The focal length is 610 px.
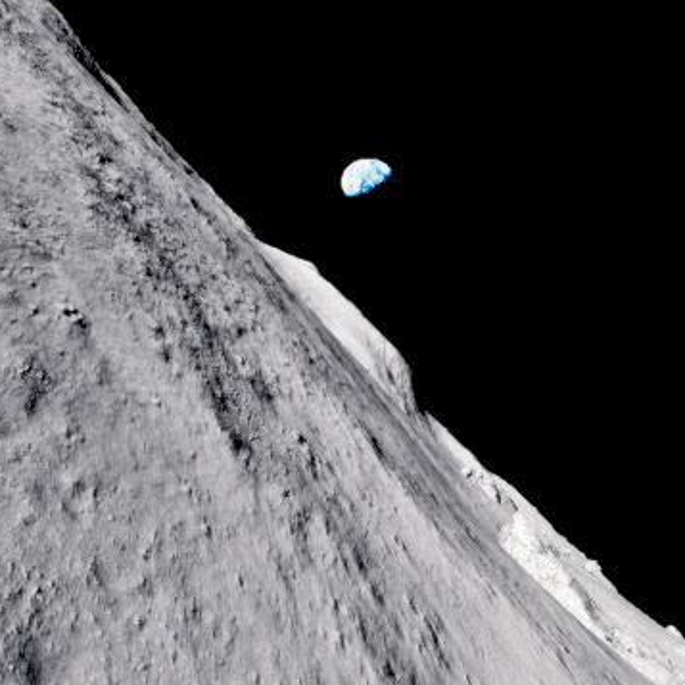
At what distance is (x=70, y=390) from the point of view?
1398 cm

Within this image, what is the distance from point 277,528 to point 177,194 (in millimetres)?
42264

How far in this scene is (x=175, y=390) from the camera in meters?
18.9

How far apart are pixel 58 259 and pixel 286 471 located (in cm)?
1024

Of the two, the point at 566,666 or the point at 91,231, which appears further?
the point at 566,666

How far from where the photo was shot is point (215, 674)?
11.6 meters

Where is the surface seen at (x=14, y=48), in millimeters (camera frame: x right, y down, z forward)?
(-21747, -19477, 38947)

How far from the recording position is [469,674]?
70.1 feet

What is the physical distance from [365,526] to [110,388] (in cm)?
1265

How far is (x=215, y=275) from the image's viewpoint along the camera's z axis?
3861cm

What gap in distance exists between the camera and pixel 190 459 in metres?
16.5

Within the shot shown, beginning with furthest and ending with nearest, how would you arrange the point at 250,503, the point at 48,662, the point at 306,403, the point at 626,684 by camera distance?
the point at 626,684 → the point at 306,403 → the point at 250,503 → the point at 48,662

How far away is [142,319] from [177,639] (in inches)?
474

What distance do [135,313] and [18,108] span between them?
46.2 feet

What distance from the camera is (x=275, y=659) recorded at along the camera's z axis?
13.3 m

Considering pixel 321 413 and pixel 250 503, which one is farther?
pixel 321 413

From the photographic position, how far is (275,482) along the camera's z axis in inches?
797

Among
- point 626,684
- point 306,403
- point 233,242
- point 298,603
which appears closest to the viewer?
point 298,603

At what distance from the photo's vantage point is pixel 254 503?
1777cm

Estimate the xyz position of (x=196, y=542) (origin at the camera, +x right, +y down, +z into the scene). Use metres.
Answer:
(-3.24, 4.34, 14.00)

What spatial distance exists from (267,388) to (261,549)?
12.3 metres

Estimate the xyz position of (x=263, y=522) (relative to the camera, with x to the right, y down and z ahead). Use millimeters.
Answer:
(-2191, 4885, 17405)

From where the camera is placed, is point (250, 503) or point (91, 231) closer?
point (250, 503)
